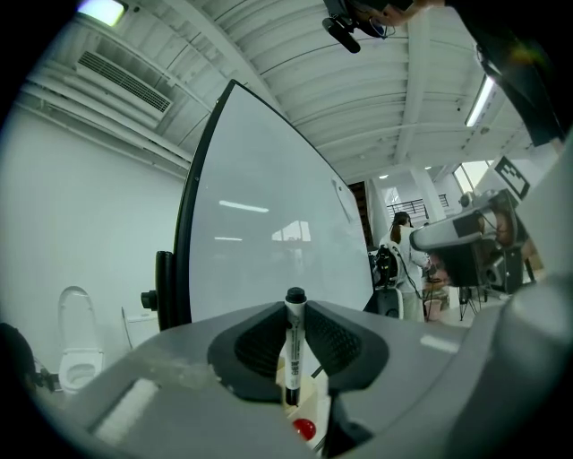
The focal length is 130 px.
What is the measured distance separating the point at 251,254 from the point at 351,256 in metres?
0.585

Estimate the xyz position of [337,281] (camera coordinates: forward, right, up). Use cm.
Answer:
(46.4, 18.0, -18.7)

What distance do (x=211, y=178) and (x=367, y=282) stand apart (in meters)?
1.035

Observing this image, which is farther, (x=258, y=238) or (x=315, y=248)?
(x=315, y=248)

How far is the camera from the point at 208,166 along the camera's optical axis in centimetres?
19.0

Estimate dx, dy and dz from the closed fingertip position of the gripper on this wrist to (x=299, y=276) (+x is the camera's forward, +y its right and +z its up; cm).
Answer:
(19.4, 1.6, -5.3)

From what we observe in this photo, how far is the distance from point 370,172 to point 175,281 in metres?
2.789

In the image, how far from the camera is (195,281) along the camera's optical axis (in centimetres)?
14.2

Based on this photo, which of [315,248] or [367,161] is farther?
[367,161]

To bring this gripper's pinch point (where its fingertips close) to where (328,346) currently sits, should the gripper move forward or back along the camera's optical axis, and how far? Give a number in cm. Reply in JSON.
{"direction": "back", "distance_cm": 4.0}

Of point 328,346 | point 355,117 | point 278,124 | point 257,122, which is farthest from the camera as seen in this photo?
point 355,117

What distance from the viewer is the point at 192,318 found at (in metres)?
0.123

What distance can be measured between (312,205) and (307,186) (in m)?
0.070

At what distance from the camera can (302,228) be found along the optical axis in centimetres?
36.1

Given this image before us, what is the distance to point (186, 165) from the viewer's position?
1368 millimetres

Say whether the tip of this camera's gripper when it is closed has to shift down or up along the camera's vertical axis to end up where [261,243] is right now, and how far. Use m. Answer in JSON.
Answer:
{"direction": "up", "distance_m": 0.031}

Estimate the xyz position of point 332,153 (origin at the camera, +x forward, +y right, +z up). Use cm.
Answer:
(193.1, 69.4, 123.7)

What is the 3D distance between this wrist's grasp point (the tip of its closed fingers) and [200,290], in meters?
0.126

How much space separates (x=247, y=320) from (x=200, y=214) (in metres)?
0.158

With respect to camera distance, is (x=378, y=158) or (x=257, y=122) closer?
(x=257, y=122)

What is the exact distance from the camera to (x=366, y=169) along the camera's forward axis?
7.067 feet

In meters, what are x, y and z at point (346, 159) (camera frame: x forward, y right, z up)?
(2.018, 0.974, 1.215)

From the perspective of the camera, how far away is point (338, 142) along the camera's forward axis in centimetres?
154.9

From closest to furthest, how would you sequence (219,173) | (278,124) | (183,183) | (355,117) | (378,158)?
(219,173) < (278,124) < (355,117) < (183,183) < (378,158)

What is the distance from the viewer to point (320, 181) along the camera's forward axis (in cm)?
56.9

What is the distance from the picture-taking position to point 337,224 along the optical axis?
58.6cm

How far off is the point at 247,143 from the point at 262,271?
282 millimetres
